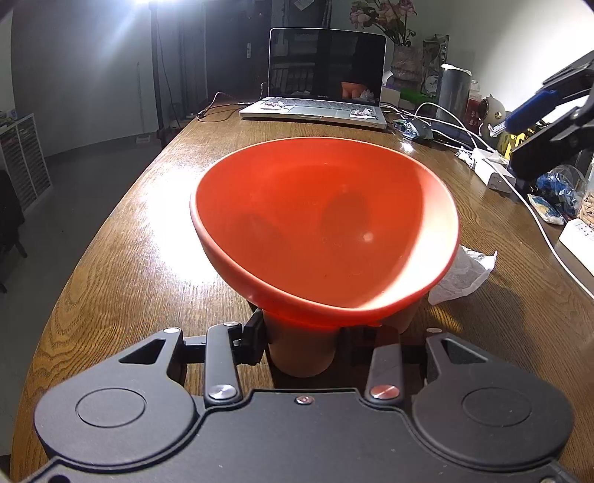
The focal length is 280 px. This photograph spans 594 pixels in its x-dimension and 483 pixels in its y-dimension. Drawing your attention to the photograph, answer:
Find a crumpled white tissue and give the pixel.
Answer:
(463, 275)

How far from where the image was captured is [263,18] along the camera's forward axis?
3.16m

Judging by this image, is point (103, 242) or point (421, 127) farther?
point (421, 127)

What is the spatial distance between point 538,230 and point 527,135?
0.30 meters

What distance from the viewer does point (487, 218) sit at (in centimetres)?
28.6

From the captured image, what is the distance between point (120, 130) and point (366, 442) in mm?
3687

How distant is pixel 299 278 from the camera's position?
0.514 ft

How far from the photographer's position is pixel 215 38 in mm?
3281

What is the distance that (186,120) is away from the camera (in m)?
3.04

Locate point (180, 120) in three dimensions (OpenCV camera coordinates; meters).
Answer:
(-1.552, -1.532, 2.976)

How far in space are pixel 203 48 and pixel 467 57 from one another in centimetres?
410.4

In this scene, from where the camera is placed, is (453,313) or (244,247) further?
(453,313)

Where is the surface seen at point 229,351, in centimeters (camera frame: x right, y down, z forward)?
(-2.4, 3.4, 8.1)

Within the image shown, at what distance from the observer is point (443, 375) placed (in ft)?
0.20

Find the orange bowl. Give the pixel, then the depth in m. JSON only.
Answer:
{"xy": [323, 230], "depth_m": 0.179}

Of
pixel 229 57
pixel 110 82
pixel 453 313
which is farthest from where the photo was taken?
pixel 229 57

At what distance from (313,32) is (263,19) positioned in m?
3.89

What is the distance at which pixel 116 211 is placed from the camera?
10.48 inches

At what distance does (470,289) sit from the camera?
173 millimetres

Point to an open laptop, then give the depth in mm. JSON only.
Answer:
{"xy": [323, 74], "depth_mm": 675}

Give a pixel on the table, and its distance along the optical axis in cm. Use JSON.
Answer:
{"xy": [148, 242], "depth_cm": 22.7}
